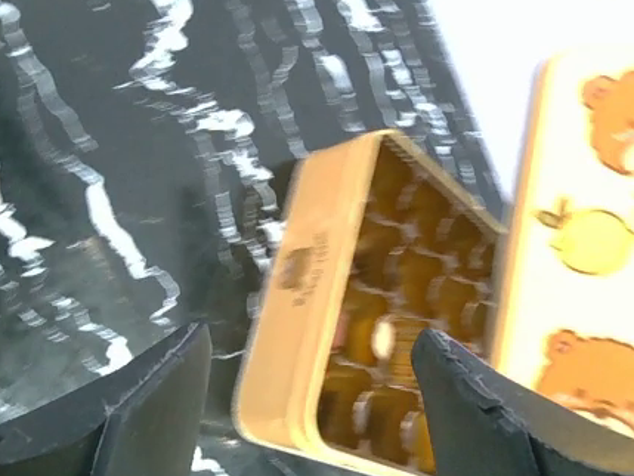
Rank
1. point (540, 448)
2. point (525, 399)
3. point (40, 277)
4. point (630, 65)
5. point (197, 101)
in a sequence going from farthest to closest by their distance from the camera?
point (197, 101) > point (630, 65) > point (40, 277) > point (525, 399) > point (540, 448)

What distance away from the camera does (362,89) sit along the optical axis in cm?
41.0

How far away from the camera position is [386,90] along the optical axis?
1.404 ft

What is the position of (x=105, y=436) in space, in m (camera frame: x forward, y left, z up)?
(0.078, 0.029, -0.028)

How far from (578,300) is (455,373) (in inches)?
6.50

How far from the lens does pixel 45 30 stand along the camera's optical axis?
257mm

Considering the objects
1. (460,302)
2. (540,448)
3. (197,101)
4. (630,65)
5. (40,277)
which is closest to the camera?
(540,448)

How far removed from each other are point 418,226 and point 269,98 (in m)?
0.119

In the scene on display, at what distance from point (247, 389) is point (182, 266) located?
0.230 ft

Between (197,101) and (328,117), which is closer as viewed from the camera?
(197,101)

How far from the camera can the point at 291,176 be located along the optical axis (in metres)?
0.352

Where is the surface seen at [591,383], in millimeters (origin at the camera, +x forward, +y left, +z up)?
(241, -117, -62)

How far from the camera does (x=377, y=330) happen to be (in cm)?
32.5

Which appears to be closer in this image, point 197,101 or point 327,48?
point 197,101

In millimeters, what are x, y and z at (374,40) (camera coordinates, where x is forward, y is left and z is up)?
(425, -42, 143)

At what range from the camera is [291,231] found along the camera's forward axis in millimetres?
312

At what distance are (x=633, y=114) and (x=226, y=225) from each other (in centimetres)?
20.4

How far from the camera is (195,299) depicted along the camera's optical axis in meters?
0.293

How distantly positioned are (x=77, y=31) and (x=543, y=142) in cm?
22.0

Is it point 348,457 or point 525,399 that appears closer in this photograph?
point 525,399

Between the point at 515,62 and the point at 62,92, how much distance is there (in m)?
0.399

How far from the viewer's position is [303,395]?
0.855 ft

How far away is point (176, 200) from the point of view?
29.3 centimetres
